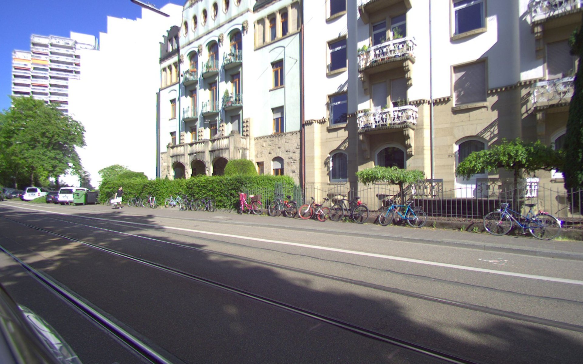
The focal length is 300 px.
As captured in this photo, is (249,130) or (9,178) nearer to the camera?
(249,130)

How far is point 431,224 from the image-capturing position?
1009 cm

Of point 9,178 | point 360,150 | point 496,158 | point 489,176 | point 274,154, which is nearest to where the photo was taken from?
point 496,158

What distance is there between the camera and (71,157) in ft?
130

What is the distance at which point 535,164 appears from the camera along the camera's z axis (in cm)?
969

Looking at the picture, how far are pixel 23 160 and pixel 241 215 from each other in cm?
3881

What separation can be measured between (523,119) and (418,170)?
16.5 feet

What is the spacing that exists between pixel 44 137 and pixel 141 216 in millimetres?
29490

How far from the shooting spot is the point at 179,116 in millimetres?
31205

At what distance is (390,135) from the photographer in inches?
663

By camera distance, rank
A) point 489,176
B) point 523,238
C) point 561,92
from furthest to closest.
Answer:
point 489,176 > point 561,92 > point 523,238

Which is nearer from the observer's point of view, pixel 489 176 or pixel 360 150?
pixel 489 176

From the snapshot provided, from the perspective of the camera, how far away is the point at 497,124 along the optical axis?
1404 cm

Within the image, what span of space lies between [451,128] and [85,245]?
16.0 m

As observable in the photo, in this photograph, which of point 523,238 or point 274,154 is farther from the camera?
point 274,154

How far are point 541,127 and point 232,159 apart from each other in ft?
58.5

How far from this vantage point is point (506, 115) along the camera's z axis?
1386 centimetres

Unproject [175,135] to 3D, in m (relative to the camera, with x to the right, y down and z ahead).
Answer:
(-11.60, -4.63, 31.65)

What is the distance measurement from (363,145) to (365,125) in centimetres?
108

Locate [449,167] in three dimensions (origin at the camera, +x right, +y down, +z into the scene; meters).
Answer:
(8.20, -0.64, 15.29)

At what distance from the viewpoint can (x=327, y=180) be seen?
19890 mm

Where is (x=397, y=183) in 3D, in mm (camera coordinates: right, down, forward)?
(5144, 141, 14082)

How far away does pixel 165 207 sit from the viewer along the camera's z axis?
855 inches
